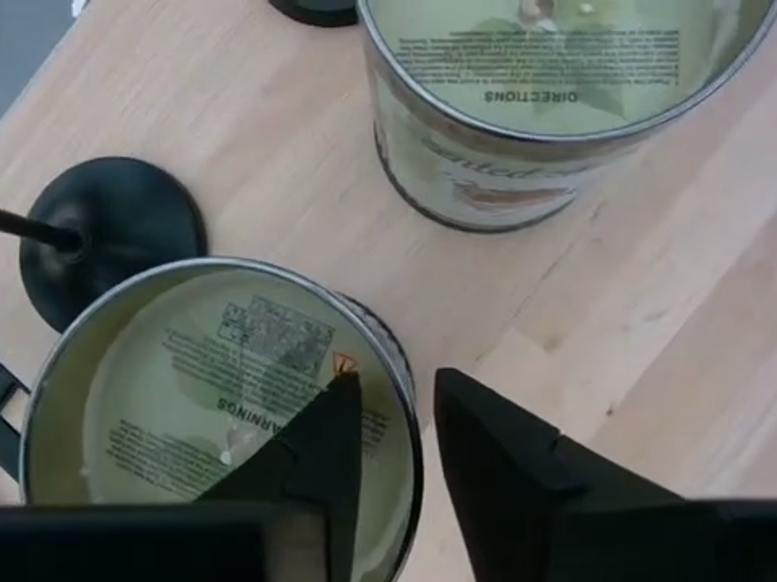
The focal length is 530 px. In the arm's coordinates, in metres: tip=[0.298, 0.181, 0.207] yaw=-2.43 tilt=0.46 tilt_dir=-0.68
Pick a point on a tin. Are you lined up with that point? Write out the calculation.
Tin: pixel (152, 388)
Spot straight below the gripper: (392, 363)
Offset right in the picture: about -0.052 m
Offset up in the picture: about 0.000 m
Picture right, in the arm's axes = (cos(yaw), sin(yaw)) = (cos(-2.43), sin(-2.43)) = (-0.757, -0.653)
Picture up, in the arm's axes = (-sin(yaw), cos(yaw)) = (0.653, -0.757)
Move = offset right * picture right + offset up * picture up = -0.052 * (-0.757, -0.653) + 0.000 * (0.653, -0.757) = (0.039, 0.034) m
Target = tip + move = (0.298, 0.181) + (0.039, 0.034) = (0.337, 0.215) m
Distance to move = sqrt(0.039^2 + 0.034^2) = 0.052 m
Lined up (within 0.02 m)? 0.052 >= 0.02, so no
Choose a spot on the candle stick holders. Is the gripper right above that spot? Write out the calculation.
Candle stick holders: pixel (114, 243)
Spot straight below the gripper: (392, 363)
Offset right in the picture: about -0.094 m
Offset up in the picture: about 0.044 m
Picture right, in the arm's axes = (cos(yaw), sin(yaw)) = (cos(-2.43), sin(-2.43)) = (-0.757, -0.653)
Picture up, in the arm's axes = (-sin(yaw), cos(yaw)) = (0.653, -0.757)
Move = offset right * picture right + offset up * picture up = -0.094 * (-0.757, -0.653) + 0.044 * (0.653, -0.757) = (0.100, 0.028) m
Target = tip + move = (0.298, 0.181) + (0.100, 0.028) = (0.398, 0.209) m
Distance to move = sqrt(0.100^2 + 0.028^2) = 0.104 m
Lined up (within 0.02 m)? 0.104 >= 0.02, so no
